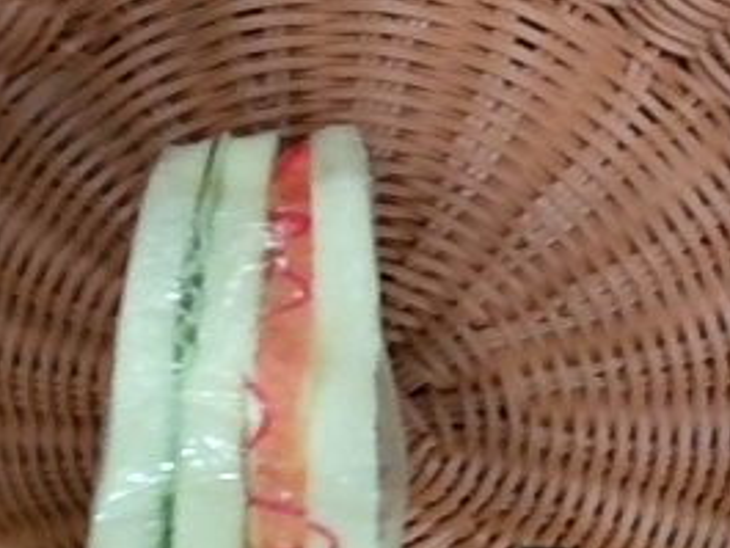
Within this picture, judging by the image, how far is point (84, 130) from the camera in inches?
9.67

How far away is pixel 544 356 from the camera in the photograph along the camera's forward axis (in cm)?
25.4

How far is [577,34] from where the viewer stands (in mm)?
236

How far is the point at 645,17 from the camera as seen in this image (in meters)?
0.232

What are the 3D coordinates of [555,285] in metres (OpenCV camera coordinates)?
(0.043, 0.002, 0.249)

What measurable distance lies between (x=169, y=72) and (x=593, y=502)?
0.144m

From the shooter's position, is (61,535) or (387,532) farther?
(61,535)

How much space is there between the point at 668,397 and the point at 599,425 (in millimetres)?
17

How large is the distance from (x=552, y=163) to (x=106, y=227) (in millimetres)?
104

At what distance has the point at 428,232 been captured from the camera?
247 millimetres

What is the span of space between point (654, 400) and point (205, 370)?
0.112 metres

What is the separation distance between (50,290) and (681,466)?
6.15 inches

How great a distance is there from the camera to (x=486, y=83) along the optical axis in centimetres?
23.9

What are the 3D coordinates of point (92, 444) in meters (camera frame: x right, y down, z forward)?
(-0.068, 0.043, 0.265)

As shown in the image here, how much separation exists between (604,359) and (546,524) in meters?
0.045

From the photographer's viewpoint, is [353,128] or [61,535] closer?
[353,128]

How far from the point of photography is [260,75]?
240mm

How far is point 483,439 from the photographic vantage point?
0.262 m

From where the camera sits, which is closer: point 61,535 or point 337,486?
point 337,486

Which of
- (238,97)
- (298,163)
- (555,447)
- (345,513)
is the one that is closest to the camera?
(345,513)

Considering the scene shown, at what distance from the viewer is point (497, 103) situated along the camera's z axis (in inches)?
9.49

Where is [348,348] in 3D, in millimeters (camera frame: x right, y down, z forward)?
(-3, 14, 201)

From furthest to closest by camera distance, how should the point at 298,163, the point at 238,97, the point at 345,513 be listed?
the point at 238,97
the point at 298,163
the point at 345,513
